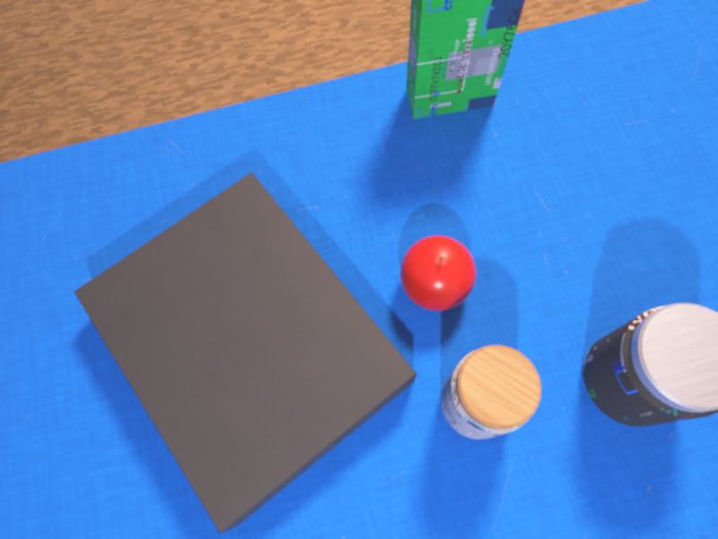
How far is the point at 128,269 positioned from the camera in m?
0.464

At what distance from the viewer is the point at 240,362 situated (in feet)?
1.413

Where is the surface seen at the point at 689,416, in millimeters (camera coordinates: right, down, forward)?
(226, 100, 361)

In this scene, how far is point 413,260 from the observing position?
447 millimetres

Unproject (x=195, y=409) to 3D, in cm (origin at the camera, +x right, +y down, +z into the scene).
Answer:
(-13.0, 11.1, 41.9)

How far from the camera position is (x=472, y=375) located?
36.3 centimetres

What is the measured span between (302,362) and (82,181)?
321mm

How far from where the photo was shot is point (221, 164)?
1.812ft

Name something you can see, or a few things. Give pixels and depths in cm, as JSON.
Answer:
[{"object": "box", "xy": [242, 349], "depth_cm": 43.5}, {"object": "jar", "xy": [657, 366], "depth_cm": 35.5}]

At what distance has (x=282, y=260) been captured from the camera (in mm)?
461

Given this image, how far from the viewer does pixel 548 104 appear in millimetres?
559

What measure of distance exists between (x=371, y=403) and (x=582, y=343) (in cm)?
20.1

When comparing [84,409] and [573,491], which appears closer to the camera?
[573,491]

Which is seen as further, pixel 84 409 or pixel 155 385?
pixel 84 409

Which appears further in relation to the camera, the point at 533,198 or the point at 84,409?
the point at 533,198

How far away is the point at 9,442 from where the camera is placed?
46.3cm

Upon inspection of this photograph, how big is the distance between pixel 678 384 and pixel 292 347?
279 millimetres

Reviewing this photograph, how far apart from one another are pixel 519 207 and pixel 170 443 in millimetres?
377
